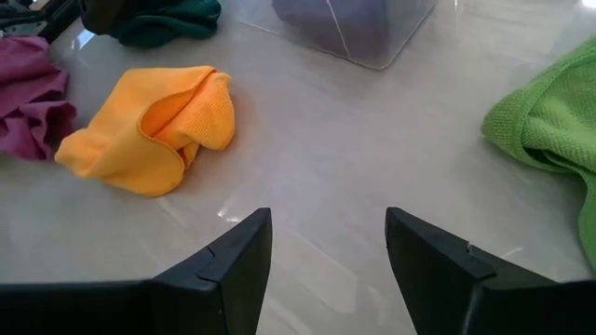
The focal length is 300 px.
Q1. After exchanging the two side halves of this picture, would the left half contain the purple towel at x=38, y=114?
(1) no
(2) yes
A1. (1)

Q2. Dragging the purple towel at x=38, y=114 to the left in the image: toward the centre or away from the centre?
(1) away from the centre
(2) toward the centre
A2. (1)

